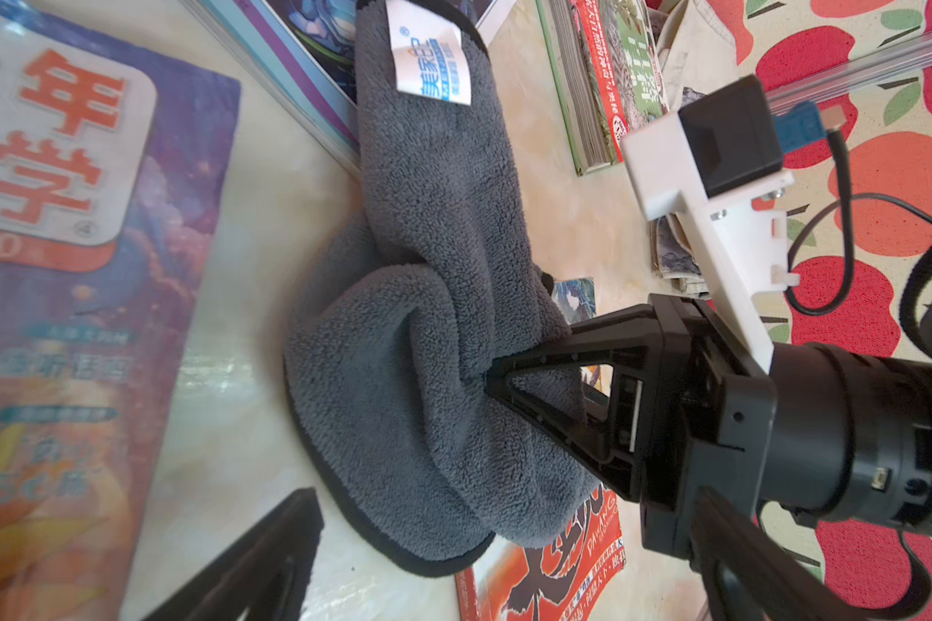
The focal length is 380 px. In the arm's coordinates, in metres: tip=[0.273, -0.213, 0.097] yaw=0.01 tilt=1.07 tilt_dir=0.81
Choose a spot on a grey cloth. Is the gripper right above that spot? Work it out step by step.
Grey cloth: at (422, 299)
Going straight down, the gripper lands at: (350, 464)
Error right in the image: about 0.003 m
Error up in the image: about 0.053 m
Image right, in the arm's axes = (cos(yaw), sin(yaw)) = (cos(0.01), sin(0.01)) = (1.000, 0.010)
Image up, in the arm's axes = (-sin(yaw), cos(yaw)) = (-0.010, 1.000)
Move = error right * image right + error up * image up = 0.003 * (1.000, 0.010) + 0.053 * (-0.010, 1.000) = (0.002, 0.053) m
New position = tip + move = (0.273, -0.213) + (0.002, 0.053) = (0.275, -0.160) m
Distance to move = sqrt(0.002^2 + 0.053^2) = 0.053 m
Lined up (within 0.02 m)? 0.053 >= 0.02, so no
